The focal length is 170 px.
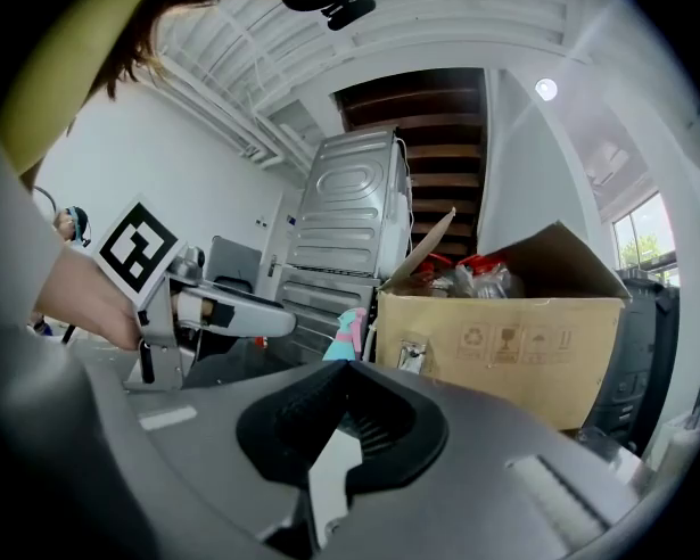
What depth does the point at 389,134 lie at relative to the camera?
0.70 m

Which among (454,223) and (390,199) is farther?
(454,223)

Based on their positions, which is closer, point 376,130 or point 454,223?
point 376,130

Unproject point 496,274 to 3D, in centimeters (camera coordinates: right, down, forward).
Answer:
(45.5, -1.5, 43.9)

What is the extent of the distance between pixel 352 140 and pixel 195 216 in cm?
175.6

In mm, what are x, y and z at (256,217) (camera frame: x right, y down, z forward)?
(-1246, -829, 2057)

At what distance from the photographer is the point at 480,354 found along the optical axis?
24.4 cm

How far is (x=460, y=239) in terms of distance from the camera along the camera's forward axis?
5.756 ft

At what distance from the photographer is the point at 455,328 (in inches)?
10.66

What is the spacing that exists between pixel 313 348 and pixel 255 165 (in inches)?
95.31

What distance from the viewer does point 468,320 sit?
0.26 meters

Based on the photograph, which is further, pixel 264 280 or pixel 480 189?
pixel 264 280

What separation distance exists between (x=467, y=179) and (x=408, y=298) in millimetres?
1658

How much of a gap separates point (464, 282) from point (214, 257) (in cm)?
203.6

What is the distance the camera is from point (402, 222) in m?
0.78

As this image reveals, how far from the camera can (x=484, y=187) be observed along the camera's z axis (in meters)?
1.18

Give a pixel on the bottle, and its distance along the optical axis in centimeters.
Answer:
(346, 331), 32.0 centimeters

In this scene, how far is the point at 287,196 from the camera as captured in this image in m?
2.42
